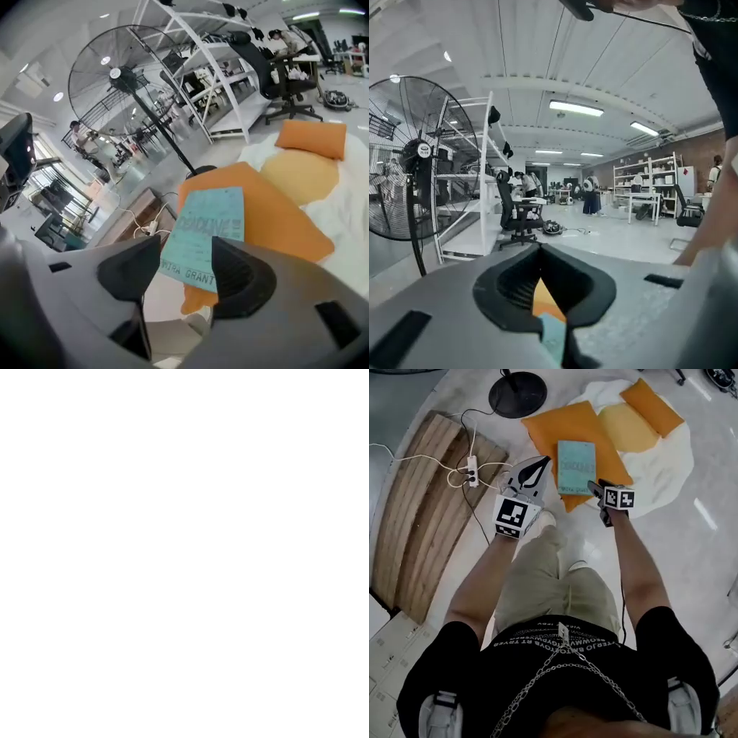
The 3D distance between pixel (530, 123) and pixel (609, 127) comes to 2.69m.
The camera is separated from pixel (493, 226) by 1.92m.
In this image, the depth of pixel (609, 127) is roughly 3.72m.
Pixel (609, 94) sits 2.21m from the camera.
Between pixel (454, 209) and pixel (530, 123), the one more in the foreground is pixel (454, 209).
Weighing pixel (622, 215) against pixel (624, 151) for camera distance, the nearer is pixel (622, 215).
